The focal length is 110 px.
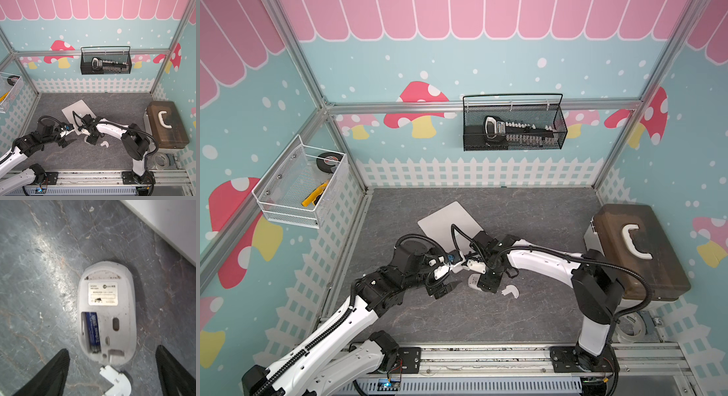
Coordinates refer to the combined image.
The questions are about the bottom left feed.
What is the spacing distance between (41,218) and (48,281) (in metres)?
0.06

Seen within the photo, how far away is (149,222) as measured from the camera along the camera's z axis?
3.75 inches

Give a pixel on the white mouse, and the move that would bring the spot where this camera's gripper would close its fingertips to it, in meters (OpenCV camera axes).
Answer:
[106, 308], offset (-0.003, -0.040, -0.001)

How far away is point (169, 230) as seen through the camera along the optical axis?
0.09 metres

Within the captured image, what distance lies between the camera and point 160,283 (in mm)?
116

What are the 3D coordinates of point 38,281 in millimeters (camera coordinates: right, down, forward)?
(-66, -17, 130)

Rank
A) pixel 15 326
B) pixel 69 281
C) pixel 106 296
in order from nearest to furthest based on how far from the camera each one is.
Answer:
1. pixel 106 296
2. pixel 69 281
3. pixel 15 326

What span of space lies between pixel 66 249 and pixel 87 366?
143 mm

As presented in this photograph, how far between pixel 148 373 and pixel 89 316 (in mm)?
130

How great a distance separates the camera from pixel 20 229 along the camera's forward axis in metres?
0.12

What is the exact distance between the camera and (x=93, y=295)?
0.10 m

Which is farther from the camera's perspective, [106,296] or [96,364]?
[96,364]

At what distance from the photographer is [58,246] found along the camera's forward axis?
11.7 cm

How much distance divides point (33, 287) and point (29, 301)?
0.02 meters

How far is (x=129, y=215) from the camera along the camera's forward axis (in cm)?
10.1

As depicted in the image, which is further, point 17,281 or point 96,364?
point 96,364

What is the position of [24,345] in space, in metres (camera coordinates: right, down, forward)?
(-0.096, 0.059, 0.157)

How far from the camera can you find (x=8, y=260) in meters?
0.13
